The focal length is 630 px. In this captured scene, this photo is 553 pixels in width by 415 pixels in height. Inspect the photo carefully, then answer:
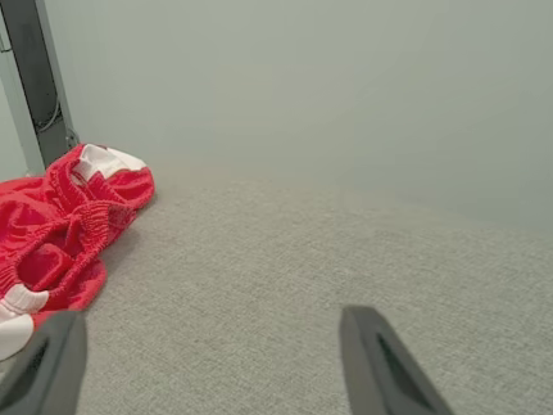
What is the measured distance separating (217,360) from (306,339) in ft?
0.15

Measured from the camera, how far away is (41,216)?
420mm

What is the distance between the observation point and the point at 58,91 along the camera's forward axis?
126.2 centimetres

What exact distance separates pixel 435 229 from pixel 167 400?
0.755ft

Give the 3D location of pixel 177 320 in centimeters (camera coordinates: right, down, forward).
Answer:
(-5.5, 6.3, 34.7)

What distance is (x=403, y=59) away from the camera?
79.3 centimetres

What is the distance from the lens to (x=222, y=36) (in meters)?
0.95

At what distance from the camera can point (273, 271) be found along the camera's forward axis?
39.0cm

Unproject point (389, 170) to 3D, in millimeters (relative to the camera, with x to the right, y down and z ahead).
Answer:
(142, -45, 859)

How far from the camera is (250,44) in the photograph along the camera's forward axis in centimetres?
92.4

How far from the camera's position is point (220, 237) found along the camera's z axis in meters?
0.44

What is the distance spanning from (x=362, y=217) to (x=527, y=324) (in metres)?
0.16

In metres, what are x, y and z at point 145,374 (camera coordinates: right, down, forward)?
(-0.065, 0.083, 0.305)

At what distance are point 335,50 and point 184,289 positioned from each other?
54.2 cm

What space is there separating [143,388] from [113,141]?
3.205 ft

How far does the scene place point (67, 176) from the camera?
1.529 ft

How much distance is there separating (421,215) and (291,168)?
0.50m

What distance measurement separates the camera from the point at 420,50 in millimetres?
774
